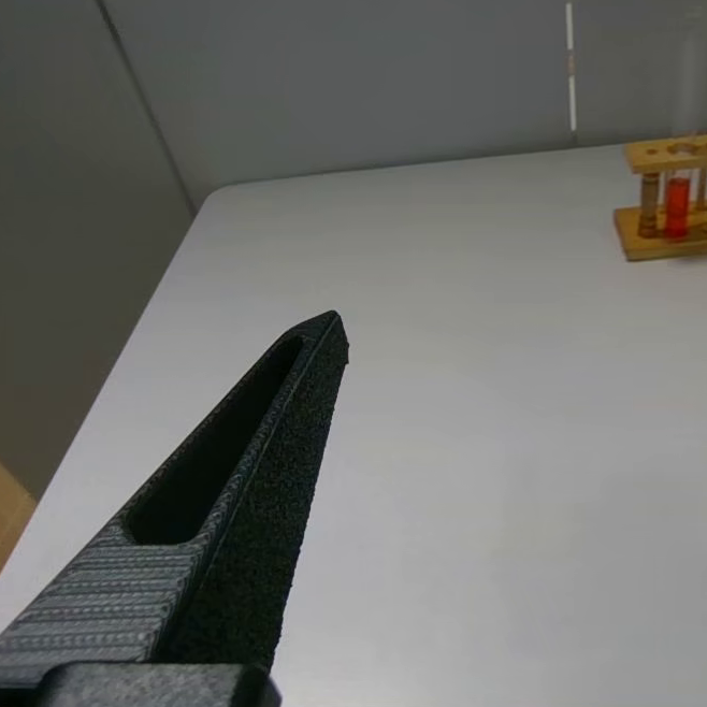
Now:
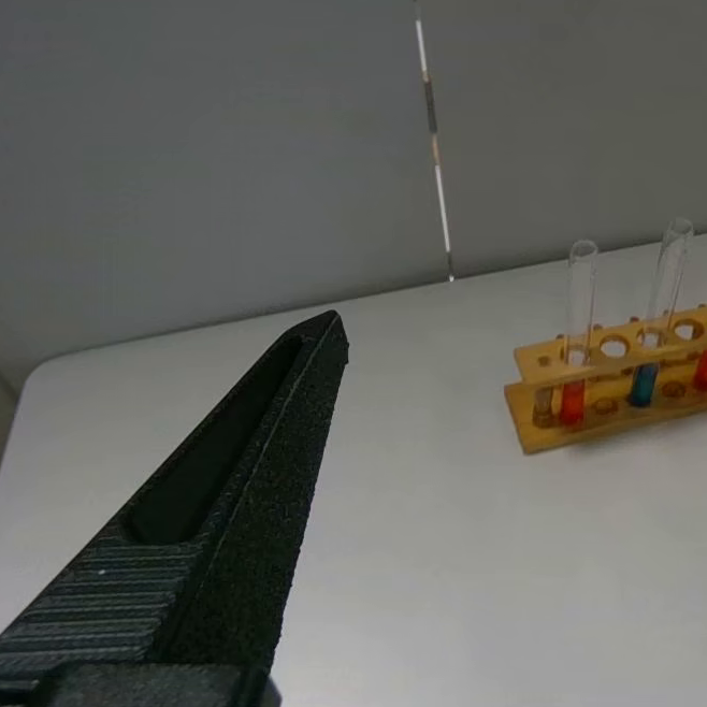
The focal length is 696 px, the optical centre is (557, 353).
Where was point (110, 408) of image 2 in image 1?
[268, 212]
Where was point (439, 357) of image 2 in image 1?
[556, 192]
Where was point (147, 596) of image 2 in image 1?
on the gripper
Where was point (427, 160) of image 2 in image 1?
[562, 19]
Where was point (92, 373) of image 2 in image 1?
[258, 190]
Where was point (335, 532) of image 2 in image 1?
[445, 300]
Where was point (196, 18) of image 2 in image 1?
out of view
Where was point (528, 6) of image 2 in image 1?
out of view
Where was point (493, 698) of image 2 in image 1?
[574, 423]
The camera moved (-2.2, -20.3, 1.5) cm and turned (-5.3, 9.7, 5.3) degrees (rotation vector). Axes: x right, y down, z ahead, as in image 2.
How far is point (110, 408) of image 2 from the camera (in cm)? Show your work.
Match in image 1: (268, 212)
Lens distortion: small
With the camera's turn undone = (268, 212) rotated by (5.3, -9.7, -5.3) degrees = (92, 163)
Disparity in y = 163 - 408 = -245 px
Pixels from centre = 163 - 353 = -190 px
Depth = (focal length * move down - pixels from centre * move ahead) / disparity = (696 * (-20.3) - (-190) * 1.5) / (-245) = (-14128.8 - (-285)) / (-245) = -13843.8 / (-245) = 56.5 cm
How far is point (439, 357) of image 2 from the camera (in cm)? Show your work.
Match in image 1: (556, 192)
Lens distortion: small
With the camera's turn undone = (556, 192) rotated by (5.3, -9.7, -5.3) degrees = (417, 125)
Disparity in y = 125 - 357 = -232 px
Pixels from centre = 125 - 353 = -228 px
Depth = (focal length * move down - pixels from centre * move ahead) / disparity = (696 * (-20.3) - (-228) * 1.5) / (-232) = (-14128.8 - (-342)) / (-232) = -13786.8 / (-232) = 59.4 cm
